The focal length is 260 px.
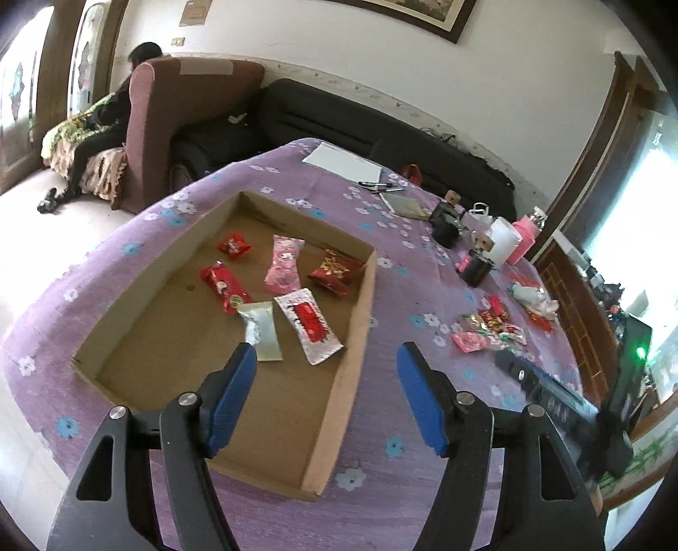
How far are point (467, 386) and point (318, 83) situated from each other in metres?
1.864

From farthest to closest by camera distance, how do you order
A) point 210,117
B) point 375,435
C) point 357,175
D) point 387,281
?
point 210,117, point 357,175, point 387,281, point 375,435

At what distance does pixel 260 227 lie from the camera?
34.5 centimetres

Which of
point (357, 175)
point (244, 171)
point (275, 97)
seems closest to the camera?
point (244, 171)

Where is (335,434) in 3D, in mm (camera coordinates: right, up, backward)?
(7, -115, -169)

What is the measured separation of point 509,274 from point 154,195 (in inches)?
63.72

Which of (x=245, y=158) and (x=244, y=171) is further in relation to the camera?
(x=245, y=158)

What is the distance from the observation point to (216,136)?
114.0 cm

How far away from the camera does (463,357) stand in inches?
12.36

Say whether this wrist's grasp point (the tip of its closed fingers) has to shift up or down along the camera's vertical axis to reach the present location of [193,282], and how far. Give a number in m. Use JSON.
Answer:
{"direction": "up", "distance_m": 0.030}

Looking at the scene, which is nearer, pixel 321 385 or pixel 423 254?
pixel 321 385

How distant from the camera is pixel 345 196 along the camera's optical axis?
1.669ft

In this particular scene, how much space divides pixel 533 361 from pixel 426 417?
0.462 m

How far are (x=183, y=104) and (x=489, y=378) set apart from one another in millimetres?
1538

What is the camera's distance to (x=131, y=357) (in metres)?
0.169

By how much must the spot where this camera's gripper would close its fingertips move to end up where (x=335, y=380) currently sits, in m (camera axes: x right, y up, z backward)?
(0.008, -0.059, -0.098)

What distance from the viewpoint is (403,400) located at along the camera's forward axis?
0.790ft

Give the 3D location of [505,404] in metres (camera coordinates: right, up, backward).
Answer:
(0.253, -0.179, -0.274)

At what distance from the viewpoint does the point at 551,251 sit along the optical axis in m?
1.158

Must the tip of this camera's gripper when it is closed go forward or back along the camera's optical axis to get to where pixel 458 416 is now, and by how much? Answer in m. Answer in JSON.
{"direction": "back", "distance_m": 0.063}

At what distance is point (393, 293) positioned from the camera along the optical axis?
0.350 meters

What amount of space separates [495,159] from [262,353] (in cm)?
191.7

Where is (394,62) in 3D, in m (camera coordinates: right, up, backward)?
(0.438, 1.395, -1.218)

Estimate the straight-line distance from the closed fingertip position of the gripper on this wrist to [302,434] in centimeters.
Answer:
10.9

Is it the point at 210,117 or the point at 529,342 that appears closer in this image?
the point at 529,342

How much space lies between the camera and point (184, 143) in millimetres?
1060

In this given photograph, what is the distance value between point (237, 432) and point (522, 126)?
2.084m
